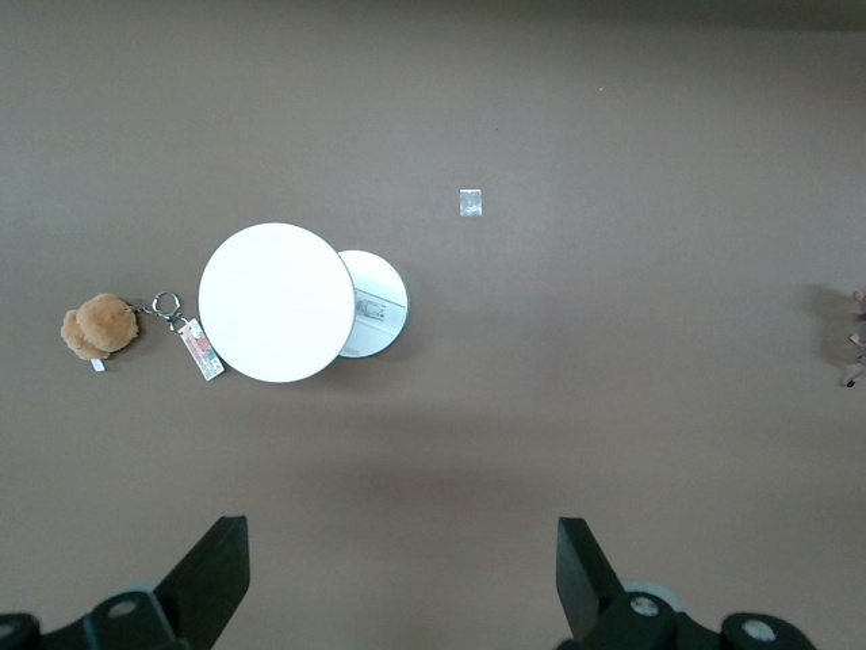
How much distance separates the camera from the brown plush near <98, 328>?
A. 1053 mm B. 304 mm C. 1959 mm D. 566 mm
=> D
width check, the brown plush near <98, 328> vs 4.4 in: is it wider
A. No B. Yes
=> A
